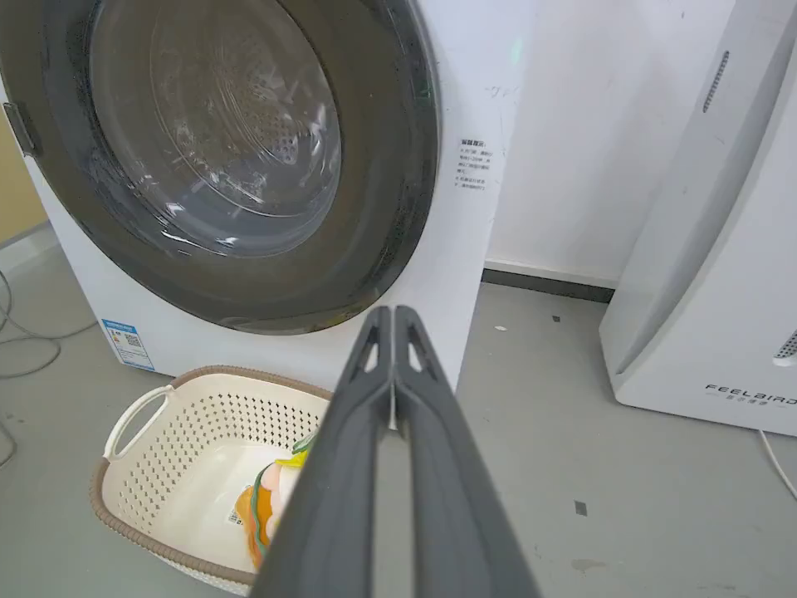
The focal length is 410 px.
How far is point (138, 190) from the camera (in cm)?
51.1
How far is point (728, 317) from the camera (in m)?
0.572
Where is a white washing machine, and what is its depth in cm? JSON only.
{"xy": [474, 99], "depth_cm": 35.2}
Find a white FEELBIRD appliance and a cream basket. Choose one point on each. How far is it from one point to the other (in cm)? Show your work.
White FEELBIRD appliance: pixel (770, 248), depth ~ 49.8 cm
Cream basket: pixel (187, 423), depth ~ 59.3 cm
Offset across the image ~ 80.8 cm
Depth offset = 59.3 - 49.8 = 9.5 cm
Total distance = sqrt(offset across the image**2 + depth offset**2) = sqrt(80.8**2 + 9.5**2) = 81.4 cm
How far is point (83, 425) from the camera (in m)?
0.678
